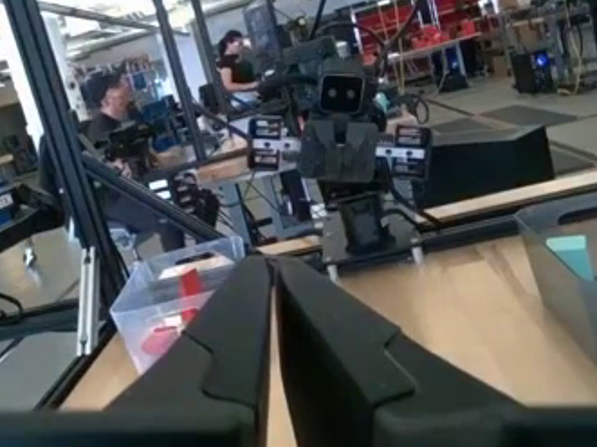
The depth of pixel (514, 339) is 20.6 in.
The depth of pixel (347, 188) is 30.2 in.
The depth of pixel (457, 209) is 34.4 in.
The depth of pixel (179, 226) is 30.3 in.
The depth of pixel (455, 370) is 2.7 in.
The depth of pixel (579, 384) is 17.5 in.
